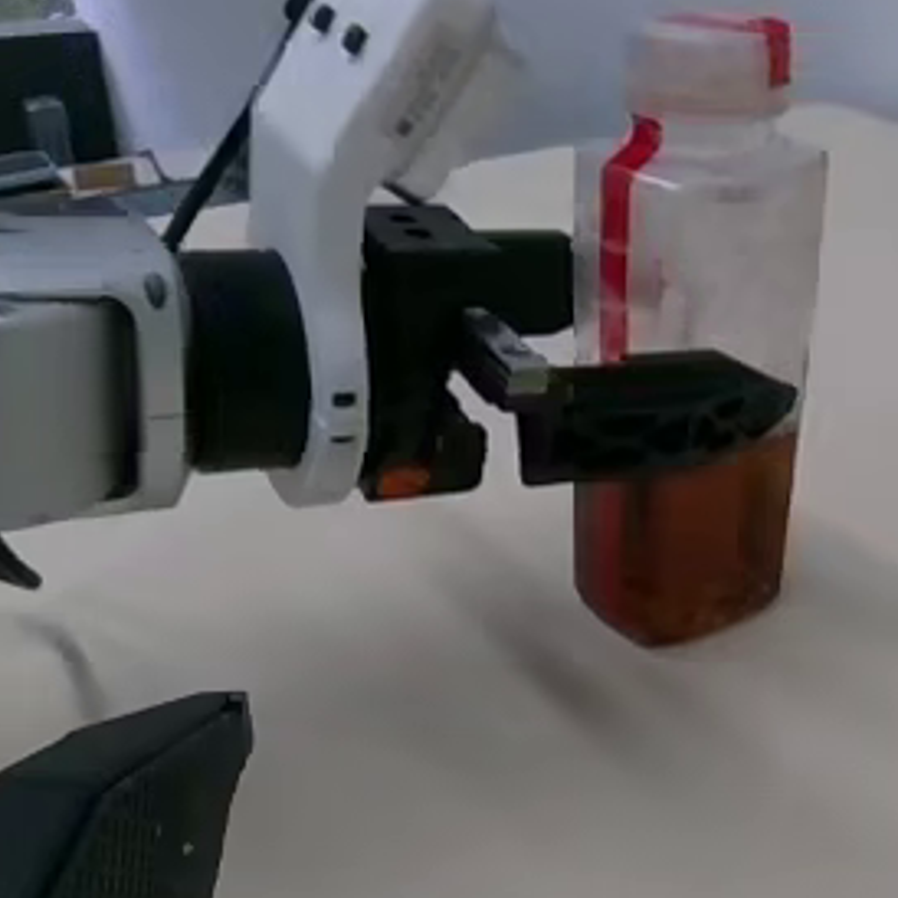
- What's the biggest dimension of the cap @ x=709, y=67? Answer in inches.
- 1.6 inches.
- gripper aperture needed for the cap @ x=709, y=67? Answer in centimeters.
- 2.4 centimeters.
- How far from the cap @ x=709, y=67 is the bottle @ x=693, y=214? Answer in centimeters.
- 3.4 centimeters.
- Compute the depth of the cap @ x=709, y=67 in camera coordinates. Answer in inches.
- 12.1 inches.
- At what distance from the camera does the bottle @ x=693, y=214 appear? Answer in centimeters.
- 31.6 centimeters.
